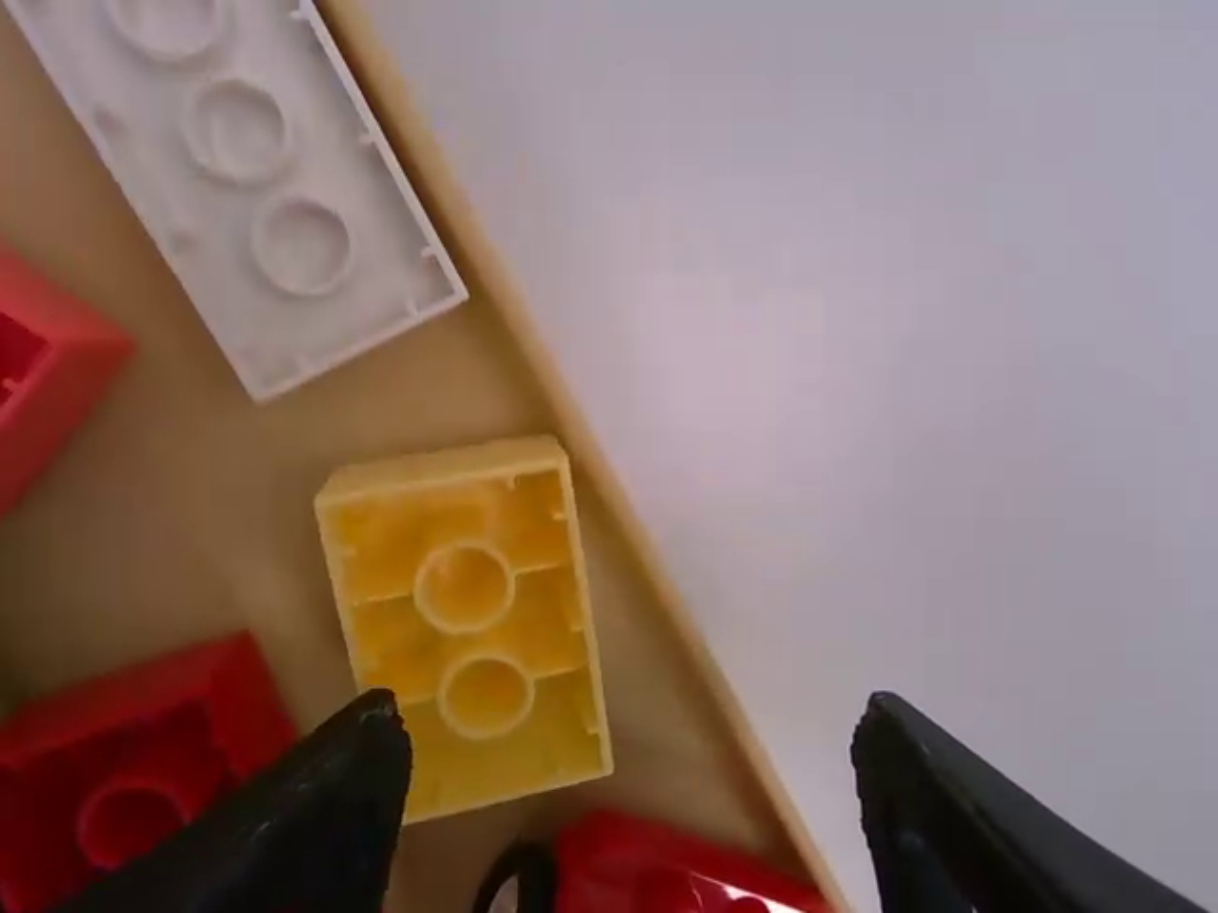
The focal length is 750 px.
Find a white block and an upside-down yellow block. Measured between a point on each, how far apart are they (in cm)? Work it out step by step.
White block: at (246, 193), depth ≈ 9.6 cm
Upside-down yellow block: at (471, 619), depth ≈ 10.3 cm
Offset in the image plane ≈ 6.4 cm
Depth offset = 10.3 - 9.6 = 0.7 cm
Straight-line distance = sqrt(offset in the image plane^2 + depth offset^2) = sqrt(6.4^2 + 0.7^2) = 6.4 cm
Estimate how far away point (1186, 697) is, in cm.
16.2
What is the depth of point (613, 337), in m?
0.123
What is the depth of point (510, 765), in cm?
10.7
